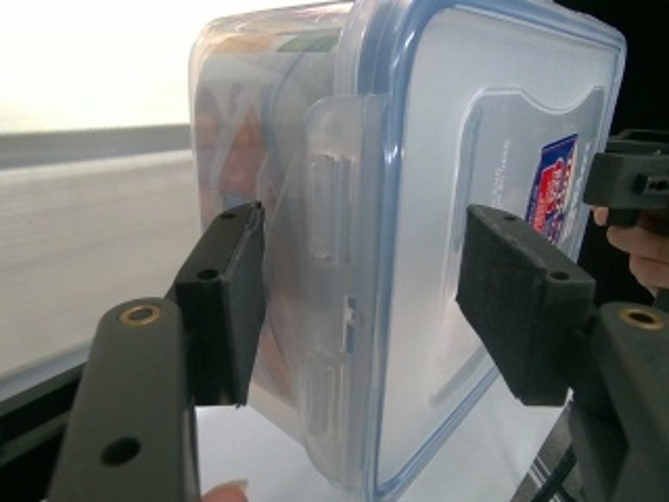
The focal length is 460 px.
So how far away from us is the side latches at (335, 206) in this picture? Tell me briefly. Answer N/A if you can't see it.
Close to 0.099 m.

